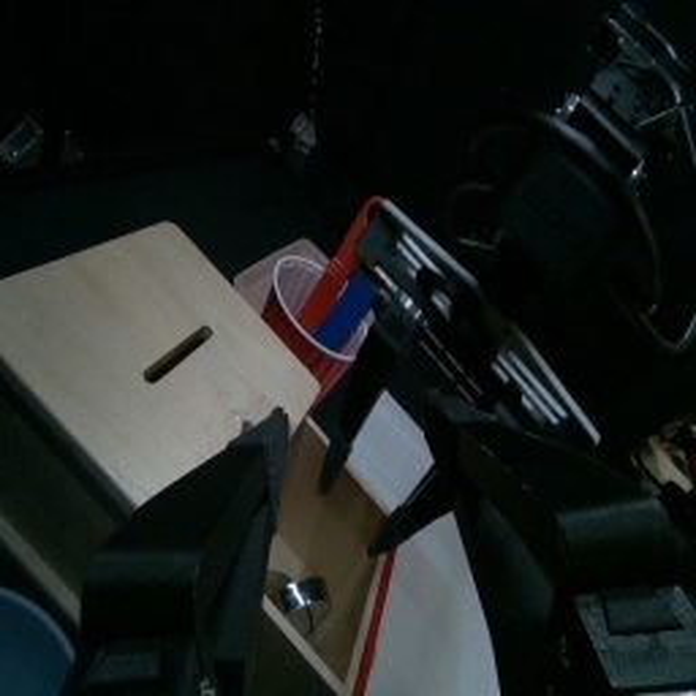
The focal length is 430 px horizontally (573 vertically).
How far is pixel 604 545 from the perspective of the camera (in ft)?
0.240

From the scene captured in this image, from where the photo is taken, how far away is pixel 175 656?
6.8 centimetres

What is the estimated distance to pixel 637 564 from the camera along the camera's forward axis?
0.073 m

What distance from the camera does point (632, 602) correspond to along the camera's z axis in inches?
2.86

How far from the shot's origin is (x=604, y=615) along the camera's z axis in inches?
2.83
